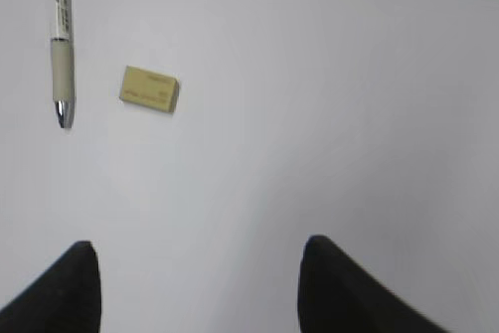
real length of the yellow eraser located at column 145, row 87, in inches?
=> 1.3
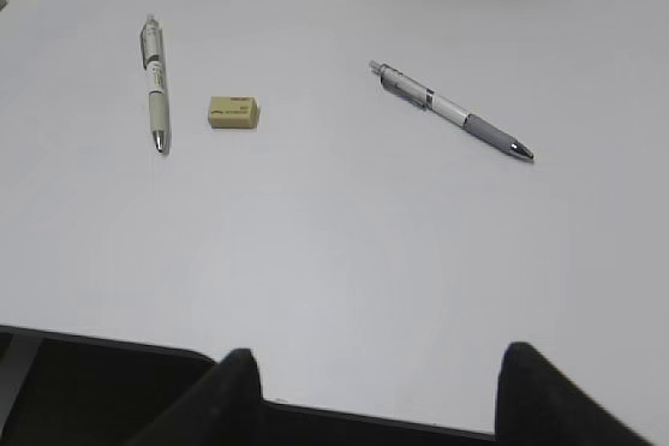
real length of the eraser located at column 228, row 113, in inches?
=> 1.4
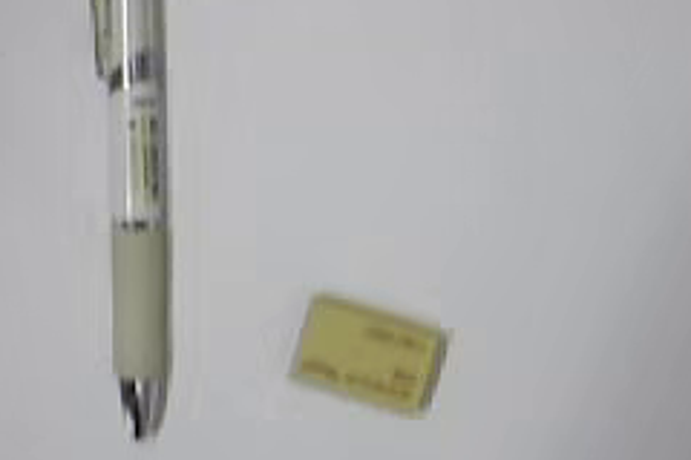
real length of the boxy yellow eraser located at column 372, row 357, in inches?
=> 1.3
